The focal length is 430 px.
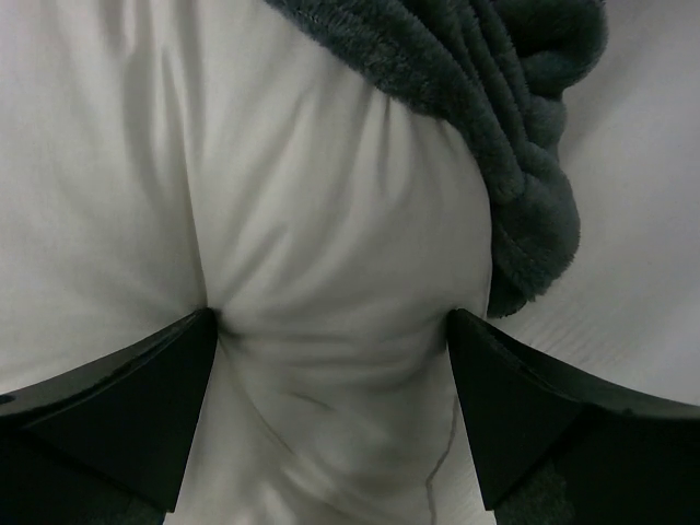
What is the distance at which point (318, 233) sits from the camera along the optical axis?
130mm

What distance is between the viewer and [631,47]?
7.05 inches

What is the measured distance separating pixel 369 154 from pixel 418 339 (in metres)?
0.06

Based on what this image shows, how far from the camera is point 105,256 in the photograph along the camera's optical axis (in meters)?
0.14

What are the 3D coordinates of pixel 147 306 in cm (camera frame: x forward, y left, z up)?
(14.4, 6.6, -1.2)

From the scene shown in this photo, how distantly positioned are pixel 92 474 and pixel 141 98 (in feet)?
0.34

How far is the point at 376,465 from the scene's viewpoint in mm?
153

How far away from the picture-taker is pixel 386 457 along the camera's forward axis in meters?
0.15

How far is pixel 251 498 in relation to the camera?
0.486 feet

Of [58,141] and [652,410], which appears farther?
[58,141]

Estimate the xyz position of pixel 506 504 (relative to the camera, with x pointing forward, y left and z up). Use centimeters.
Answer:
(9.7, -3.7, -5.3)

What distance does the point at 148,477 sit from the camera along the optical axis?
101 millimetres

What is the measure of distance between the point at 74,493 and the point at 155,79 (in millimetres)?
110

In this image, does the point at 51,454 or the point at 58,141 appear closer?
the point at 51,454

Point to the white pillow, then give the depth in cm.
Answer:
[316, 197], 12.7 cm

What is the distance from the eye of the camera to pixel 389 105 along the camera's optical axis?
12.4 cm

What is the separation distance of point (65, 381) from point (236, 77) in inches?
3.54
